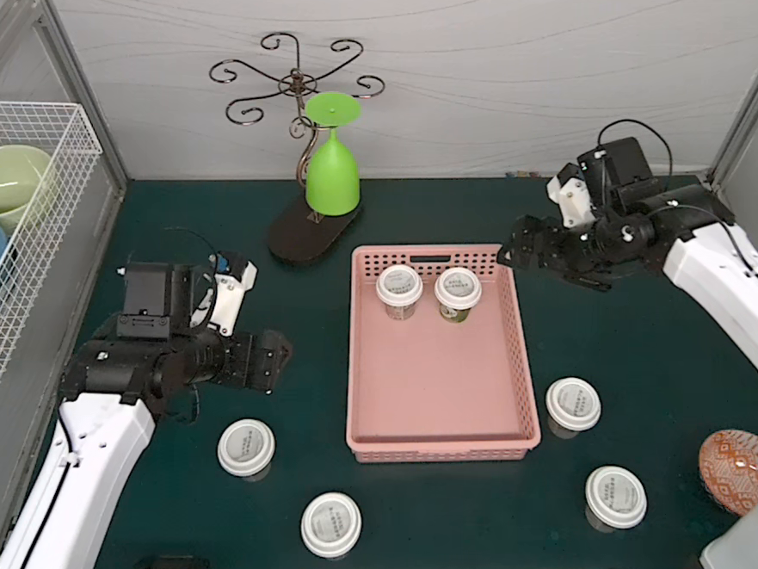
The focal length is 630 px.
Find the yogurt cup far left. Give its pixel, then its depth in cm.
(400, 286), 99.2 cm
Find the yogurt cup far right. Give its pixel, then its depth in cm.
(458, 288), 99.7 cm
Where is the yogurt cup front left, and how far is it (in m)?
(330, 525), 0.765 m
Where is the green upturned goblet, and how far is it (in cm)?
(329, 194), 93.2 cm
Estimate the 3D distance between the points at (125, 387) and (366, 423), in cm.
46.1
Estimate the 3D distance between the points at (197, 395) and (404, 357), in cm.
38.3
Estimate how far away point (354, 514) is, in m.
0.763
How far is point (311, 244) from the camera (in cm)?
111.9
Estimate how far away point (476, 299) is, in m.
0.977
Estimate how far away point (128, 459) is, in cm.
50.2
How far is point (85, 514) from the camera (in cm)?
44.5
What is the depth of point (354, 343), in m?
0.912
